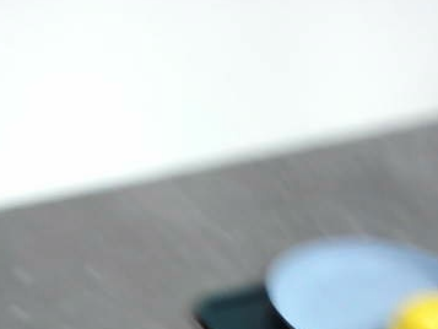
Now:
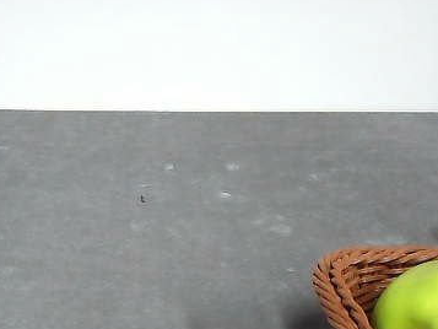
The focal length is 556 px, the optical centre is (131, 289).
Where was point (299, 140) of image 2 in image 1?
[79, 228]
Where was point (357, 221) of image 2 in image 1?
[130, 315]
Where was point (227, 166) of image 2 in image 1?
[19, 275]
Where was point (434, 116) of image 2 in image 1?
[186, 173]
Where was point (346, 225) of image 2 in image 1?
[122, 322]
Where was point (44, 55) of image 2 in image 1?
out of view
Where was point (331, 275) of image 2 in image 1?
out of view
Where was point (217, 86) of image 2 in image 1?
out of view
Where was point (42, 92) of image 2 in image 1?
out of view
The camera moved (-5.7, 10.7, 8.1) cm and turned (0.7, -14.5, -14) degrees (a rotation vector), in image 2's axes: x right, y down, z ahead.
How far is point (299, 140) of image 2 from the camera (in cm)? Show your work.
In image 1: (79, 228)
Lens distortion: small
With the camera's turn undone = (79, 228) rotated by (-0.7, 14.5, 14) degrees = (235, 241)
Shift in y = 241 - 140 = 101 px
Pixels from centre = 241 - 289 = -48 px
Depth = (focal length * move down - pixels from centre * move ahead) / shift = (556 * 10.7 - (-48) * 8.1) / 101 = (5949.2 - (-388.8)) / 101 = 6338 / 101 = 62.8 cm
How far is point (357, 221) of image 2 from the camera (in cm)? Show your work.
In image 1: (130, 315)
Lens distortion: small
With the camera's turn undone = (130, 315) rotated by (-0.7, 14.5, 14) degrees = (265, 339)
Shift in y = 339 - 221 = 118 px
Pixels from centre = 339 - 289 = 50 px
Depth = (focal length * move down - pixels from centre * move ahead) / shift = (556 * 10.7 - 50 * 8.1) / 118 = (5949.2 - 405) / 118 = 5544.2 / 118 = 47.0 cm
